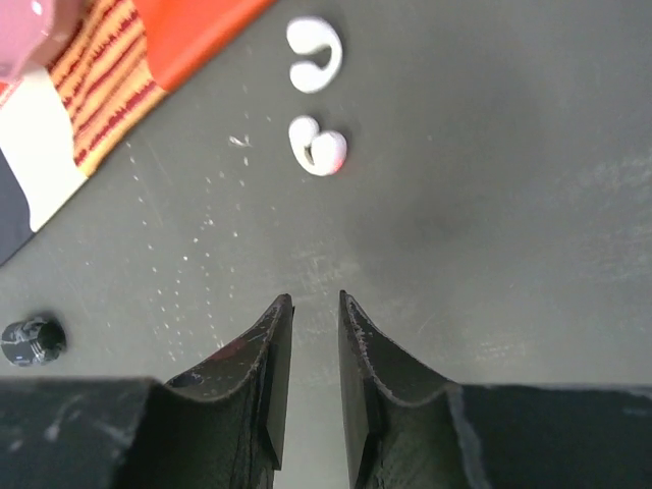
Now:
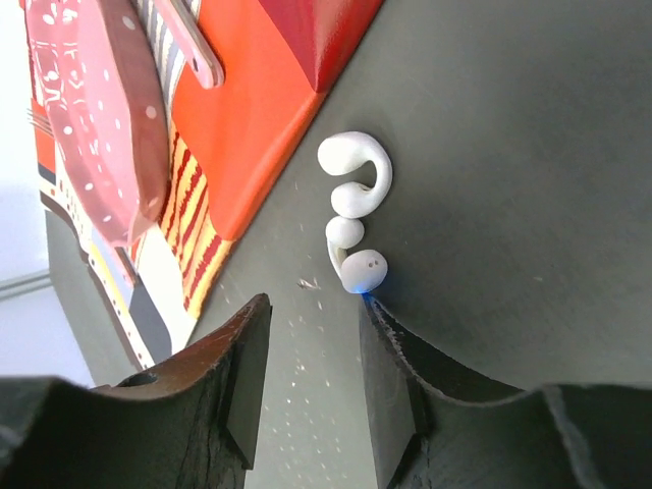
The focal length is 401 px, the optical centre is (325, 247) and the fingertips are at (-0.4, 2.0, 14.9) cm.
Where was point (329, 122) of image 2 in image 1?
[296, 0]
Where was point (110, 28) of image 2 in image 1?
out of view
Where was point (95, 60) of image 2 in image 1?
out of view
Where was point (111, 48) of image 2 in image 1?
out of view
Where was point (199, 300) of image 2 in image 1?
[100, 153]
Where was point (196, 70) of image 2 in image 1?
out of view
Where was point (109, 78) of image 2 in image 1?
out of view
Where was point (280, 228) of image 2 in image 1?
[220, 87]
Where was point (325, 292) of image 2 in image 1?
[255, 150]
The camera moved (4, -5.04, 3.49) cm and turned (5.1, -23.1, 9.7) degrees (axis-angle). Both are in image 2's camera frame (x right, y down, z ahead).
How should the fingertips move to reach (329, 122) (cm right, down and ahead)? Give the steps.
Same point in image 1: (296, 0)
Lens distortion: small
Without the rotation = (296, 0) rotated by (-5.1, 23.1, -9.7) degrees = (420, 34)
Shift in x = 420 − 329 = 91 px
Pixels from centre = 420 − 325 = 95 px
Depth = (focal length × move right − pixels from centre × move ahead) ÷ shift = (401 × 4 − 95 × 3.49) ÷ 91 = (1604 − 331.55) ÷ 91 = 1272.45 ÷ 91 = 14.0 cm
Right of the camera = (x − centre x) × depth ÷ focal length = (329 − 325) × 14.0 ÷ 401 = 0.1 cm
Down from the camera = (y − centre y) × depth ÷ focal length = (122 − 247) × 14.0 ÷ 401 = -4.4 cm
Offset = (right, down, depth) − fingertips = (0.1, -4.4, 14.0) − (-0.4, 2.0, 14.9) = (0.5, -6.4, -0.9) cm
Would the fingertips close on that exact spot? no
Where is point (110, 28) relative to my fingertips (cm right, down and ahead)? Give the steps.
Same point in image 1: out of view, so can't triangulate
Depth by eye ≈ 19.7 cm
Right of the camera ≈ -10.8 cm
Down from the camera ≈ -11.0 cm
Offset = (right, down, depth) − fingertips = (-10.8, -11.0, 19.7) − (-0.4, 2.0, 14.9) = (-10.4, -13.0, 4.8) cm
Would the fingertips close on that exact spot? no
